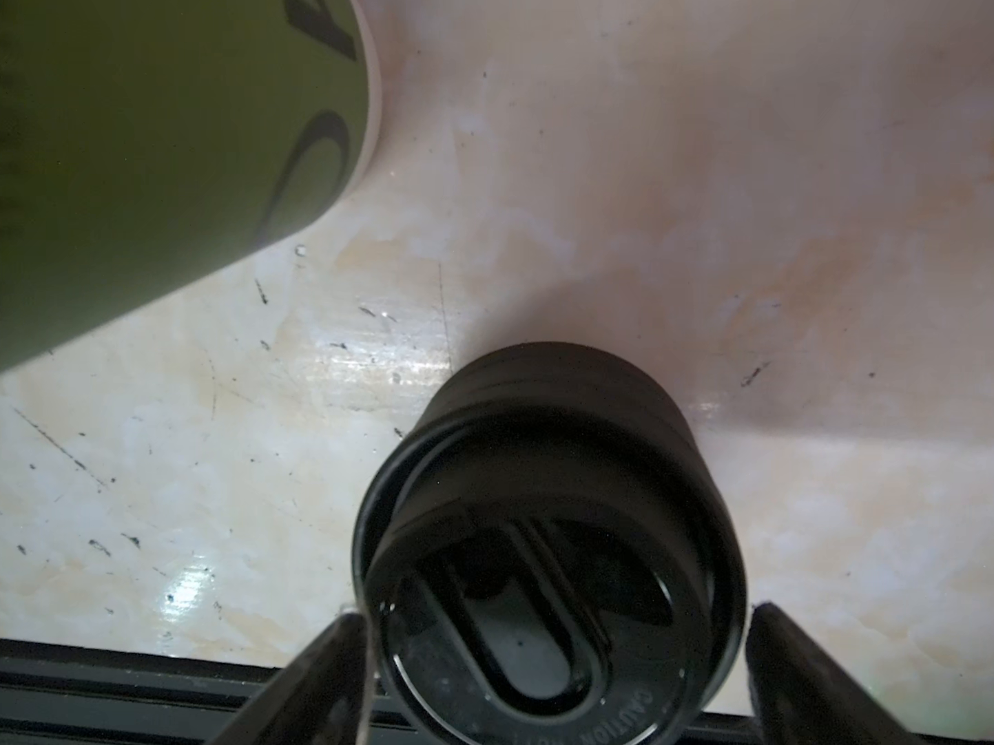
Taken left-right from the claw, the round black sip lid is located 0.2 centimeters to the left.
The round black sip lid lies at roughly 9.2 centimeters from the camera.
